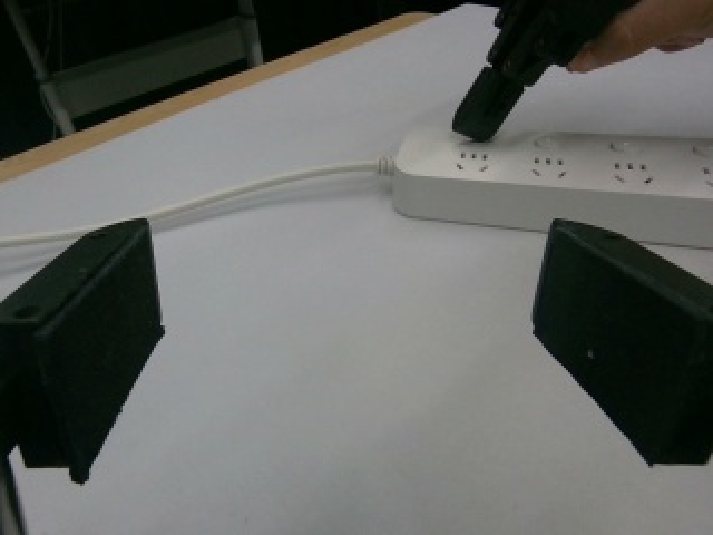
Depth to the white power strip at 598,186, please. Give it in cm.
27.6 centimeters
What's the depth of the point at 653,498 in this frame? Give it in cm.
17.9 centimeters
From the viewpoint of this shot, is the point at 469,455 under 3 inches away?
no
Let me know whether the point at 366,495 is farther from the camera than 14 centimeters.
yes
